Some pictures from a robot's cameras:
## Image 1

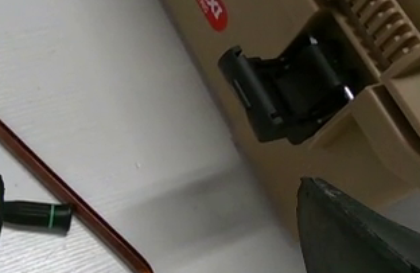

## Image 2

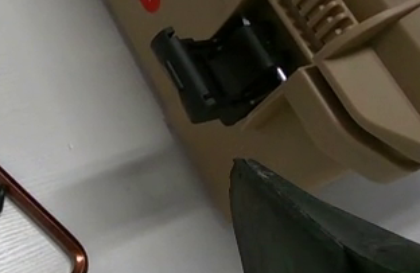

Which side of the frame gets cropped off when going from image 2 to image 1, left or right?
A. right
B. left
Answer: A
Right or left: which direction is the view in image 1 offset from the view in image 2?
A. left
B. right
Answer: A
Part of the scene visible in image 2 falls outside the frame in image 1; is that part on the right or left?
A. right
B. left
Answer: A
